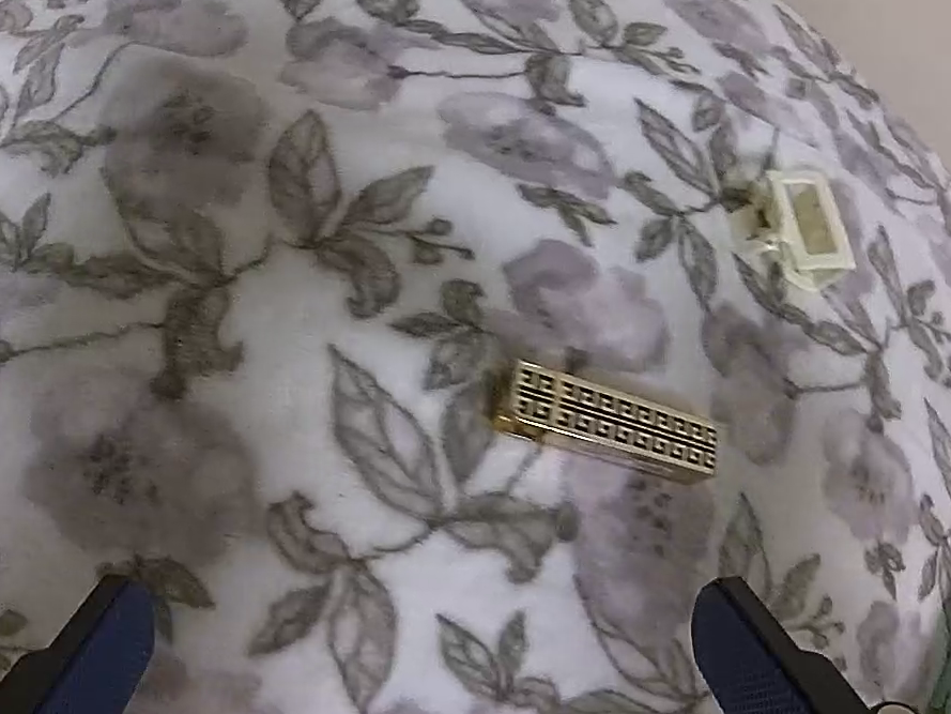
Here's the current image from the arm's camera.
What is the depth value of the gold patterned bar at (x=606, y=423)? Round it. Don't use digits.
Twenty-one centimetres
For a two-finger grasp, how wide is the gold patterned bar at (x=606, y=423)? Round it. Don't use digits.
Two centimetres
how far apart the gold patterned bar at (x=606, y=423) and the cream plastic clip at (x=798, y=228)
Round it. Don't use digits.
Fourteen centimetres
